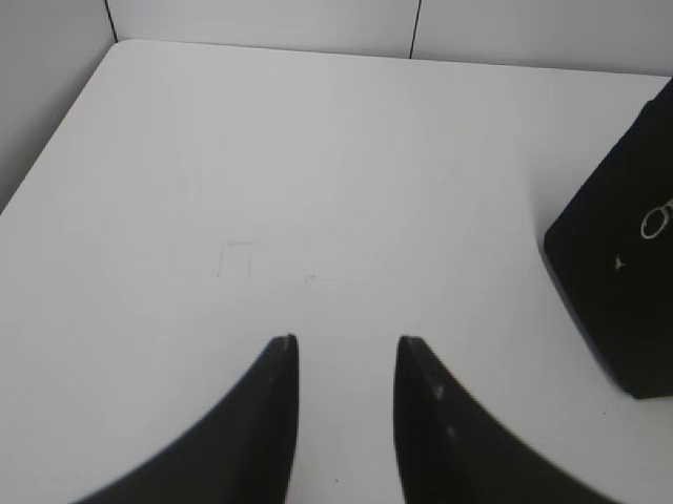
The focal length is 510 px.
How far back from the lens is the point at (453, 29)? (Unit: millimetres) 704
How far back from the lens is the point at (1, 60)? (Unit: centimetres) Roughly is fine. 51
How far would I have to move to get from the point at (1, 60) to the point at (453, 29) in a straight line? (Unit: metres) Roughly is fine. 0.54
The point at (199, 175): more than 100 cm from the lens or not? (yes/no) no
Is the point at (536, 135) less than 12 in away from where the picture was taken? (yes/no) no
